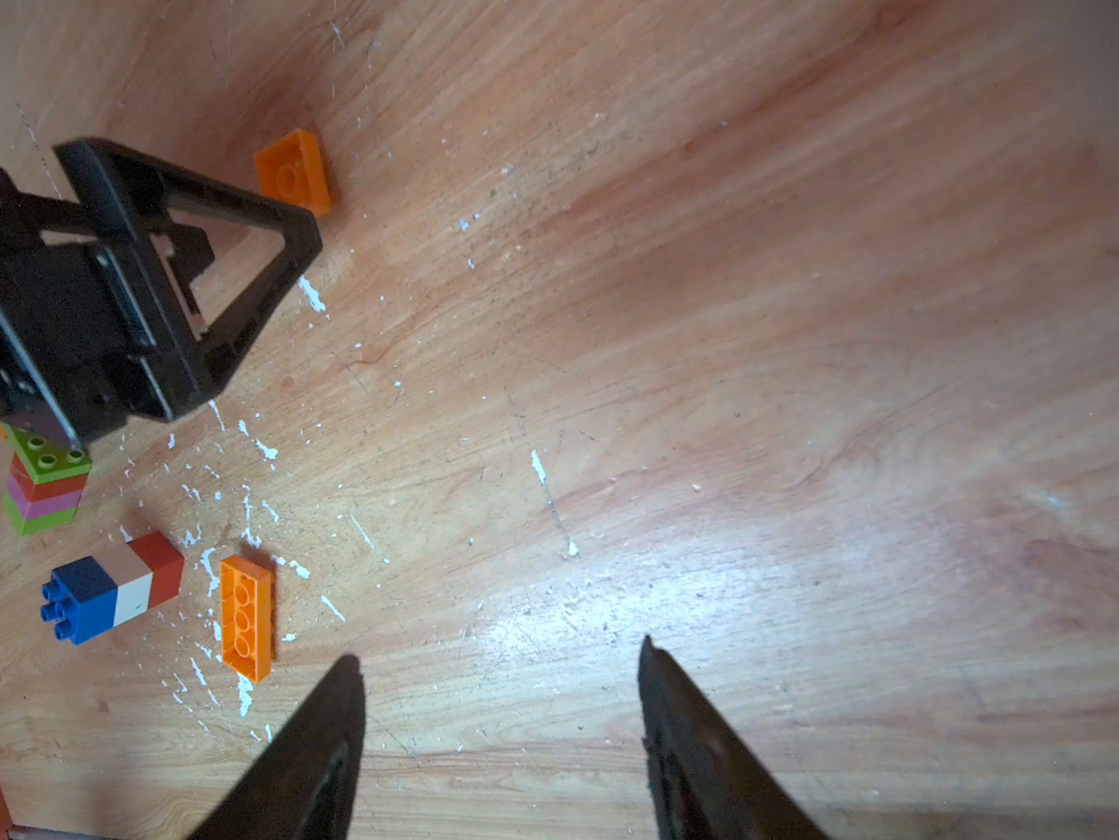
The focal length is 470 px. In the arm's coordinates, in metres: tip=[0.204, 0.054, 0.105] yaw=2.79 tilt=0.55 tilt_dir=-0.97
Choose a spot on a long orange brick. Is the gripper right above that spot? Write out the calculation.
Long orange brick: pixel (245, 617)
Where the gripper would land: (616, 516)
Error right in the picture ≈ -0.208 m
Error up in the picture ≈ -0.089 m
Picture right, in the arm's axes = (cos(yaw), sin(yaw)) = (cos(2.79), sin(2.79)) = (-0.939, 0.344)
Picture up, in the arm's axes = (-sin(yaw), cos(yaw)) = (-0.344, -0.939)
Move = error right × picture right + error up × picture up = -0.208 × (-0.939, 0.344) + (-0.089) × (-0.344, -0.939) = (0.226, 0.012) m
Goal = tip + move = (0.204, 0.054) + (0.226, 0.012) = (0.430, 0.066) m
Length of the move = √(0.226² + 0.012²) = 0.226 m
Lined up (within 0.02 m)? 0.226 ≥ 0.02, so no
